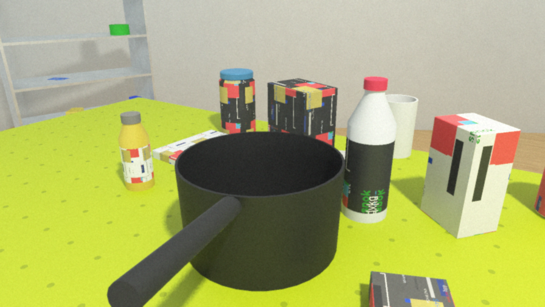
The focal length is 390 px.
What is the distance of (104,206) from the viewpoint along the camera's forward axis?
1.929ft

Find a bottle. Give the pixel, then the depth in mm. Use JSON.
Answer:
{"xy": [135, 153], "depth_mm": 610}

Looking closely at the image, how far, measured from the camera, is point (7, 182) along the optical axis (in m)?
0.668

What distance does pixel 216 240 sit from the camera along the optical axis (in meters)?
0.403

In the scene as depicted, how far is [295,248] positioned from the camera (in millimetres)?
404

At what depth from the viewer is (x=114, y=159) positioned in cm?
75.9

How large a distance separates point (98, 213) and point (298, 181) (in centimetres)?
29.7

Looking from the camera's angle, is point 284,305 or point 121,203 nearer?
point 284,305

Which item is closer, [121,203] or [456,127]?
[456,127]

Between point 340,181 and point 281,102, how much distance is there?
202 mm

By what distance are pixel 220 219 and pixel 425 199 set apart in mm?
351

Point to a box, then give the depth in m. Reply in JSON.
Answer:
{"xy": [468, 173], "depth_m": 0.472}

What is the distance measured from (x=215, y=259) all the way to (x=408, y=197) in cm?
34.0

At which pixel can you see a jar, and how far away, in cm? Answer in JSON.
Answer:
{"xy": [237, 100], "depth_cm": 83.6}

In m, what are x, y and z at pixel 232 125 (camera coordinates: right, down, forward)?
(-0.089, -0.061, 0.858)

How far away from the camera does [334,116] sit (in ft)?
1.912

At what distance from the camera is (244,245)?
1.293ft

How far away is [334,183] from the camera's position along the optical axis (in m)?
0.411

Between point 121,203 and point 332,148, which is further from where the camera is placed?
point 121,203

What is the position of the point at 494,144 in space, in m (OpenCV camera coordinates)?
(0.265, -0.011, 0.464)
